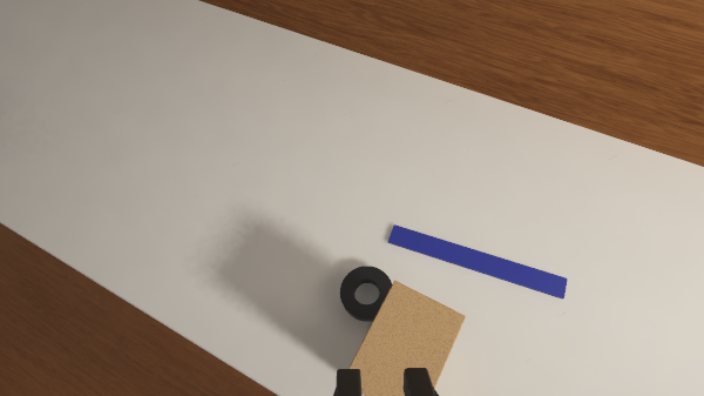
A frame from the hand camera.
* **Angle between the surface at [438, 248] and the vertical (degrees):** 90
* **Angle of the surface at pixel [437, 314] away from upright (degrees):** 90
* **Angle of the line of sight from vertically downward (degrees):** 28
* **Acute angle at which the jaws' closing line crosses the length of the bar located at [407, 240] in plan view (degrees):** 21
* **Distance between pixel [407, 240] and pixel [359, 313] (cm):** 11.7
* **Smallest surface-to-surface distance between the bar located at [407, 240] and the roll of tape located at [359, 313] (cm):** 4.3
